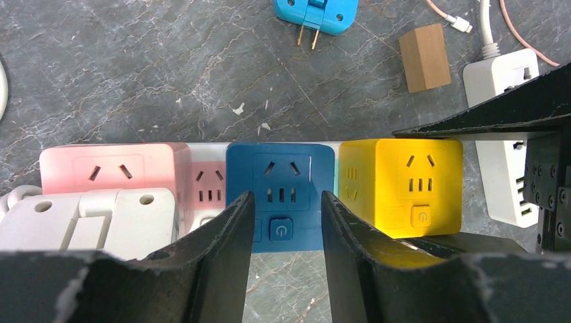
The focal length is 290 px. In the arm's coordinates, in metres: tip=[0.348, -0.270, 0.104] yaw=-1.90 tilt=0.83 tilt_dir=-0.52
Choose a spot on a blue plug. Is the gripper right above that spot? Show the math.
Blue plug: at (284, 171)
Going straight down, the gripper lands at: (283, 196)
Error right in the image ≈ 0.001 m
Error up in the image ≈ 0.013 m
Image right, in the arm's axes = (cos(yaw), sin(yaw)) = (cos(-1.90), sin(-1.90)) = (-0.323, -0.946)
Image up, in the arm's axes = (-sin(yaw), cos(yaw)) = (0.946, -0.323)
Move = error right · image right + error up · image up = 0.001 · (-0.323, -0.946) + 0.013 · (0.946, -0.323) = (0.012, -0.005) m
Goal = tip + move = (0.348, -0.270) + (0.012, -0.005) = (0.360, -0.275) m
Distance to move = √(0.012² + (-0.005)²) = 0.013 m
Lined up (within 0.02 m)? 0.013 < 0.02, so yes
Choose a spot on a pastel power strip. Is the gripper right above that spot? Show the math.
Pastel power strip: at (120, 221)
Going straight down, the gripper lands at: (283, 196)
Error right in the image ≈ -0.072 m
Error up in the image ≈ -0.002 m
Image right, in the arm's axes = (cos(yaw), sin(yaw)) = (cos(-1.90), sin(-1.90)) = (-0.323, -0.946)
Image up, in the arm's axes = (-sin(yaw), cos(yaw)) = (0.946, -0.323)
Move = error right · image right + error up · image up = -0.072 · (-0.323, -0.946) + (-0.002) · (0.946, -0.323) = (0.021, 0.069) m
Goal = tip + move = (0.348, -0.270) + (0.021, 0.069) = (0.369, -0.201) m
Distance to move = √(0.021² + 0.069²) = 0.072 m
Lined up (within 0.02 m)? 0.072 ≥ 0.02, so no
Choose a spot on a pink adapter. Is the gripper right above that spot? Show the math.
Pink adapter: at (80, 167)
Going straight down, the gripper lands at: (283, 196)
Error right in the image ≈ -0.096 m
Error up in the image ≈ 0.018 m
Image right, in the arm's axes = (cos(yaw), sin(yaw)) = (cos(-1.90), sin(-1.90)) = (-0.323, -0.946)
Image up, in the arm's axes = (-sin(yaw), cos(yaw)) = (0.946, -0.323)
Move = error right · image right + error up · image up = -0.096 · (-0.323, -0.946) + 0.018 · (0.946, -0.323) = (0.048, 0.085) m
Goal = tip + move = (0.348, -0.270) + (0.048, 0.085) = (0.396, -0.185) m
Distance to move = √(0.048² + 0.085²) = 0.098 m
Lined up (within 0.02 m)? 0.098 ≥ 0.02, so no
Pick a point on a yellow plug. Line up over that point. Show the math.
Yellow plug: at (399, 173)
Going straight down, the gripper lands at: (283, 196)
Error right in the image ≈ 0.069 m
Error up in the image ≈ 0.010 m
Image right, in the arm's axes = (cos(yaw), sin(yaw)) = (cos(-1.90), sin(-1.90)) = (-0.323, -0.946)
Image up, in the arm's axes = (-sin(yaw), cos(yaw)) = (0.946, -0.323)
Move = error right · image right + error up · image up = 0.069 · (-0.323, -0.946) + 0.010 · (0.946, -0.323) = (-0.013, -0.069) m
Goal = tip + move = (0.348, -0.270) + (-0.013, -0.069) = (0.335, -0.339) m
Distance to move = √((-0.013)² + (-0.069)²) = 0.070 m
Already lined up (within 0.02 m)? 0.070 ≥ 0.02, so no
